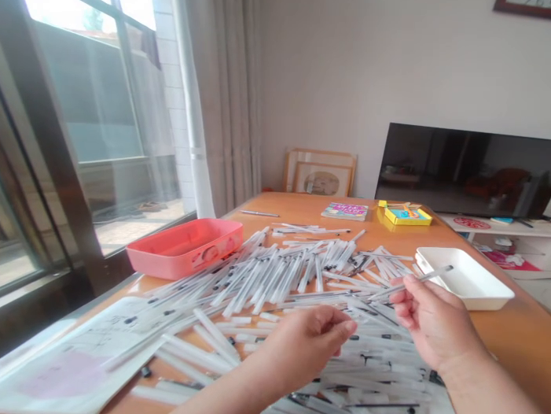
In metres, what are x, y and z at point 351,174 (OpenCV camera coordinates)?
(0.549, -0.320, 1.750)

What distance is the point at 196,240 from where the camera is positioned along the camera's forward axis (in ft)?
2.385

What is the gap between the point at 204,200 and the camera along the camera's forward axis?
4.524 feet

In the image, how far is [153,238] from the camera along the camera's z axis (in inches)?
25.72

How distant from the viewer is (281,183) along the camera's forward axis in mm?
2033

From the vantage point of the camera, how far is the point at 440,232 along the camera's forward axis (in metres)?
0.768

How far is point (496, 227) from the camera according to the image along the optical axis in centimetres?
140.4

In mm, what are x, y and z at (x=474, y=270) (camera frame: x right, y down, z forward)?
(432, 190, 456)

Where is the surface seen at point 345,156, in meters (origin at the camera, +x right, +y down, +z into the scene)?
(0.482, -0.470, 1.691)

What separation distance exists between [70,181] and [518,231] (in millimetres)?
2303

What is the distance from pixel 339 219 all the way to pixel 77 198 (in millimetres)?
781

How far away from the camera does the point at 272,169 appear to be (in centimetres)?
193.2

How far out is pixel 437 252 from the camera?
0.534m

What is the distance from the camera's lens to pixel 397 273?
0.521m
